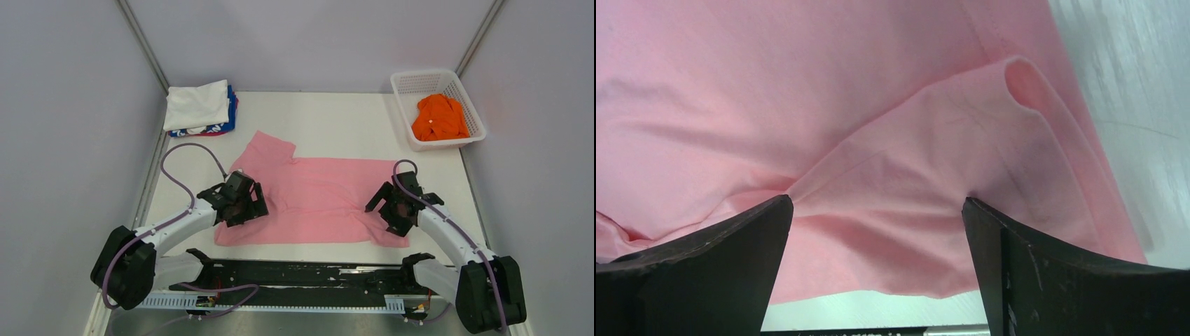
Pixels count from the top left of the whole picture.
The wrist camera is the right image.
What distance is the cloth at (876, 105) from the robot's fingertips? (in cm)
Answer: 4.8cm.
